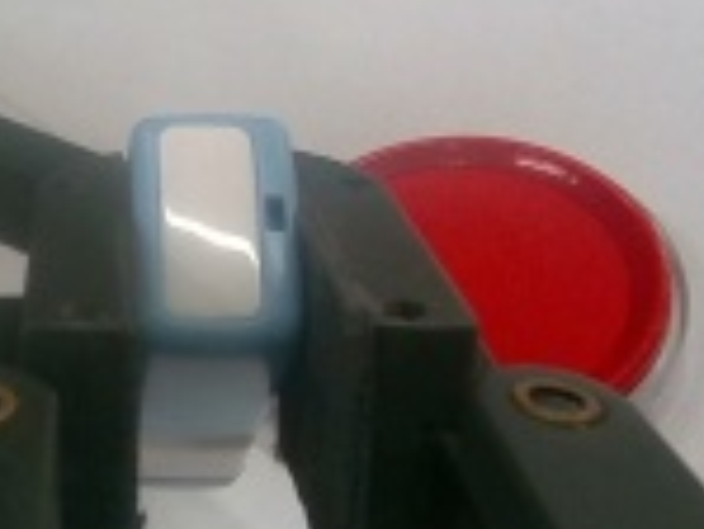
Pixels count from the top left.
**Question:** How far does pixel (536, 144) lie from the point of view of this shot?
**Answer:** The z-distance from the camera to pixel (536, 144) is 22.8 centimeters.

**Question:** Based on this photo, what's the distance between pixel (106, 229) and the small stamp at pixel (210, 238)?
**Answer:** The vector from pixel (106, 229) to the small stamp at pixel (210, 238) has a length of 0.9 centimeters.

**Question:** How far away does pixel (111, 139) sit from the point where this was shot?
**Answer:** Relative to the camera, pixel (111, 139) sits at a depth of 27.1 centimeters.

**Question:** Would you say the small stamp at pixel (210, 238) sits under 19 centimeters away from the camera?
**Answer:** Yes

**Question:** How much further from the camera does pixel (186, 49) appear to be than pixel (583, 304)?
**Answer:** The distance from the camera to pixel (186, 49) minus the distance to pixel (583, 304) comes out to 8.8 centimeters.

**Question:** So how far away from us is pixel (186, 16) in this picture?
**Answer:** From the viewpoint of this photo, pixel (186, 16) is 30.3 centimeters away.

